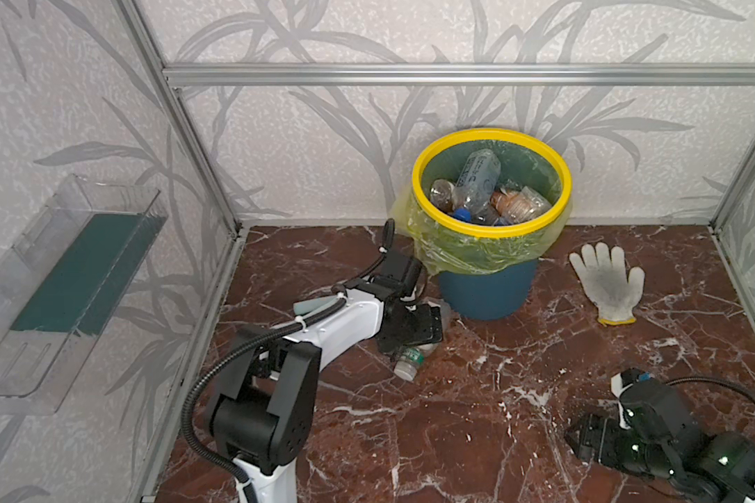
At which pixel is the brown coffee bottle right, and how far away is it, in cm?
(518, 206), 86.9 cm
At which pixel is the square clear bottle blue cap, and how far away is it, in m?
(480, 171), 0.937 m
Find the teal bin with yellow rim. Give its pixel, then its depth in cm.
(489, 297), 110.5 cm
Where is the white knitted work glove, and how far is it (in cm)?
(616, 288), 110.5 cm
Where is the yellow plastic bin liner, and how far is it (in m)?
(441, 249), 0.880 m
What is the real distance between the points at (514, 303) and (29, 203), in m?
0.818
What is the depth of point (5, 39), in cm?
65.7
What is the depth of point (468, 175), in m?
0.937
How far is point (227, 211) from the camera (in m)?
1.229
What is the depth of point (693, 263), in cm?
117.2
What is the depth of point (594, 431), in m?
0.729
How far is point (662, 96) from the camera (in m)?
1.043
